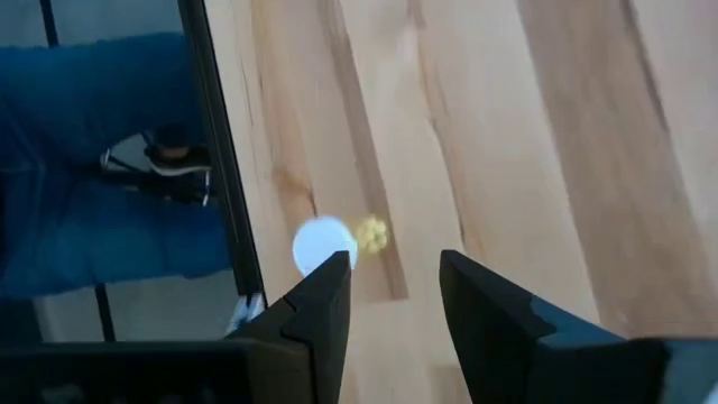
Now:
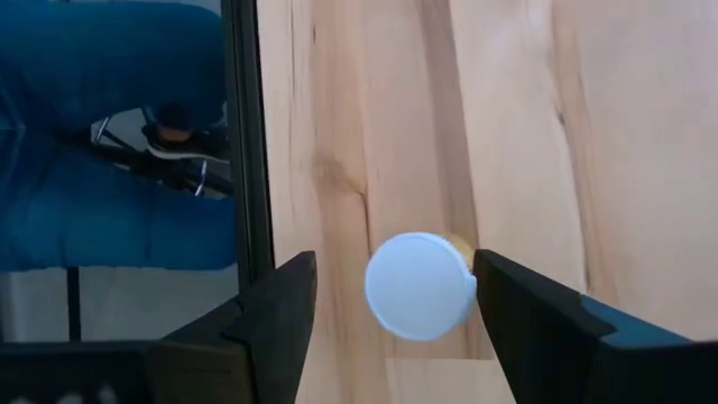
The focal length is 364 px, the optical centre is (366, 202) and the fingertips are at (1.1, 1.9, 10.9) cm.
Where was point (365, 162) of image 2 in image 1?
[308, 170]
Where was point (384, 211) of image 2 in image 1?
[325, 204]
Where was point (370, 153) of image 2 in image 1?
[311, 163]
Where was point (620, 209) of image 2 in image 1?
[479, 187]
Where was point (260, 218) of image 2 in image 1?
[242, 222]
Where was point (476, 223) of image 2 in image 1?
[387, 207]
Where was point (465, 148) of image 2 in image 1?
[374, 155]
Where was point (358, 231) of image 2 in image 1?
[310, 220]
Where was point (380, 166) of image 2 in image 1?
[318, 172]
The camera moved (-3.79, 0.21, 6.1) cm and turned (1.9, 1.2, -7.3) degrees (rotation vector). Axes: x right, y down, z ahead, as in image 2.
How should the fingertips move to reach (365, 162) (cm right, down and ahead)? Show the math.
Match in image 1: (308, 170)
Lens distortion: small
With the camera's turn undone = (308, 170) rotated by (-1.9, -1.2, 7.3) degrees = (304, 174)
Disparity in x = 304 − 365 = -61 px
Pixels from centre = 304 − 366 = -62 px
Depth = (focal length × move right − pixels from centre × move ahead) / disparity = (364 × (-3.79) − (-62) × 6.1) / (-61) = (-1379.56 − (-378.2)) / (-61) = -1001.36 / (-61) = 16.4 cm
Right of the camera = (x − centre x) × depth / focal length = (365 − 366) × 16.4 / 364 = 0.0 cm
Down from the camera = (y − centre y) × depth / focal length = (162 − 202) × 16.4 / 364 = -1.8 cm
From the fingertips = (right, down, depth) − fingertips = (0.0, -1.8, 16.4) − (1.1, 1.9, 10.9) = (-1.1, -3.7, 5.5) cm
Would the fingertips close on that exact spot? no
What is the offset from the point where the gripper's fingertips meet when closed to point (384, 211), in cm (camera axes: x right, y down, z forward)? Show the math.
Match in image 1: (325, 204)
Lens distortion: small
With the camera's turn undone = (325, 204) rotated by (-1.9, -1.2, 7.3) degrees = (317, 210)
Disparity in x = 317 − 384 = -67 px
Pixels from centre = 317 − 366 = -49 px
Depth = (focal length × move right − pixels from centre × move ahead) / disparity = (364 × (-3.79) − (-49) × 6.1) / (-67) = (-1379.56 − (-298.9)) / (-67) = -1080.66 / (-67) = 16.1 cm
Right of the camera = (x − centre x) × depth / focal length = (384 − 366) × 16.1 / 364 = 0.8 cm
Down from the camera = (y − centre y) × depth / focal length = (211 − 202) × 16.1 / 364 = 0.4 cm
From the fingertips = (right, down, depth) − fingertips = (0.8, 0.4, 16.1) − (1.1, 1.9, 10.9) = (-0.3, -1.5, 5.2) cm
Would the fingertips close on that exact spot? no
